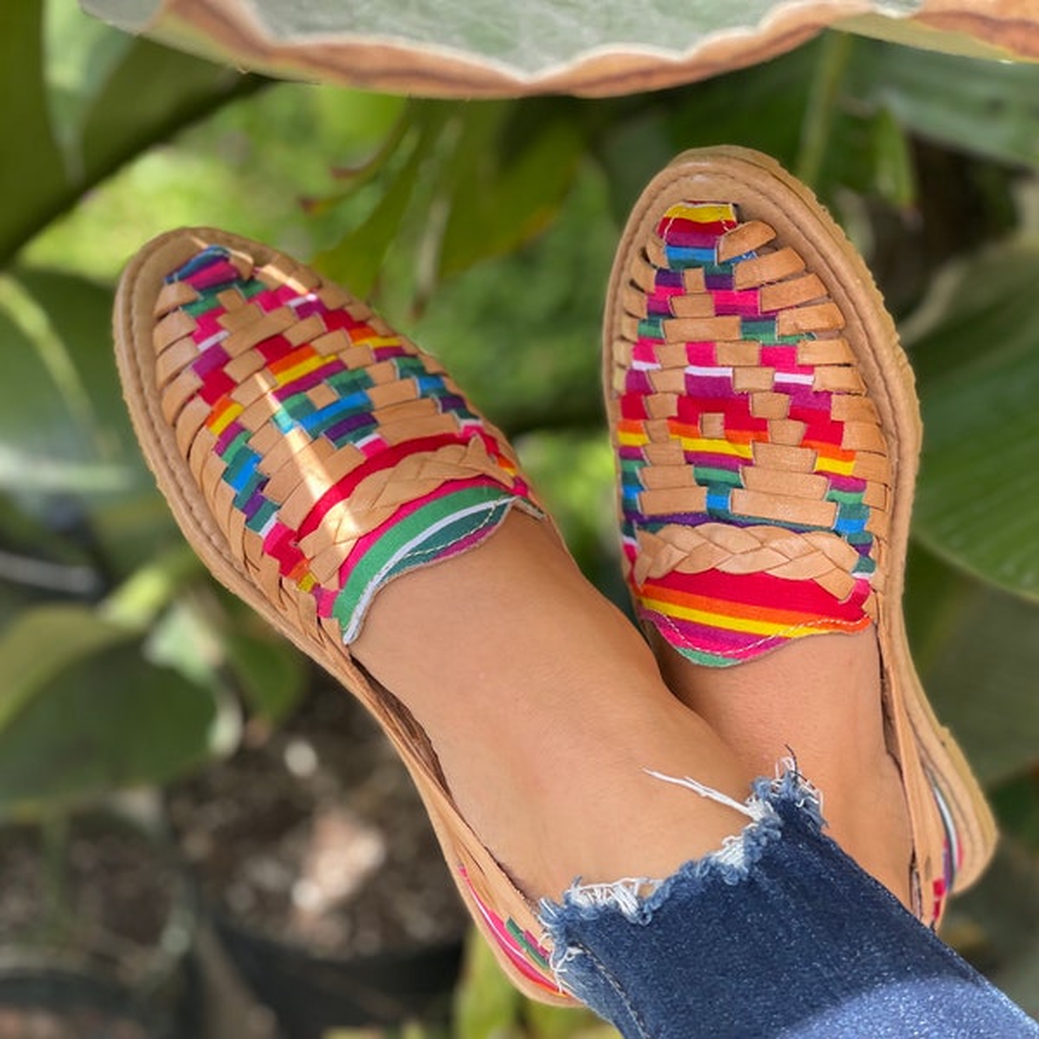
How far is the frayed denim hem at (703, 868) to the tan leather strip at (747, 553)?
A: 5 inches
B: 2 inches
A

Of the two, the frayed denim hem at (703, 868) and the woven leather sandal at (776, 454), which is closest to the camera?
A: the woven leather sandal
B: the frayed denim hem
B

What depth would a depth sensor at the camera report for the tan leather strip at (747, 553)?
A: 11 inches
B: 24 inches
B

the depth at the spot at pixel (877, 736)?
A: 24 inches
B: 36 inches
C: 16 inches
A

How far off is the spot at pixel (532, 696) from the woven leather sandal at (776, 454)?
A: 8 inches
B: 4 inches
B

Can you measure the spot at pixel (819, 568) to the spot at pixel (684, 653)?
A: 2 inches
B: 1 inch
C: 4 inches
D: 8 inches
A

